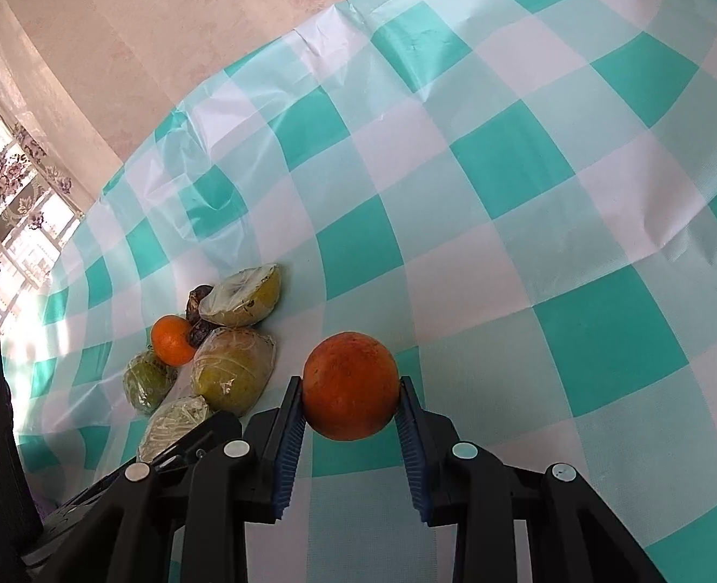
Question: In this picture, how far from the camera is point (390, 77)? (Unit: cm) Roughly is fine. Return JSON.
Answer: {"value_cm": 20}

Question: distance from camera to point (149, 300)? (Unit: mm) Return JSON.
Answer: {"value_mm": 310}

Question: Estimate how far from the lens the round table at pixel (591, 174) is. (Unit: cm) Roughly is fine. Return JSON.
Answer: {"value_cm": 14}

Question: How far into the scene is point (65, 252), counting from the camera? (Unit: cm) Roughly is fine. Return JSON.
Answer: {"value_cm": 34}

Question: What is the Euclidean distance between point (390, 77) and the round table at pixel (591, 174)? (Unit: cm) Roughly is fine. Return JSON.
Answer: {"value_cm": 15}

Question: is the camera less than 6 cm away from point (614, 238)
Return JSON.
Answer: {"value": false}

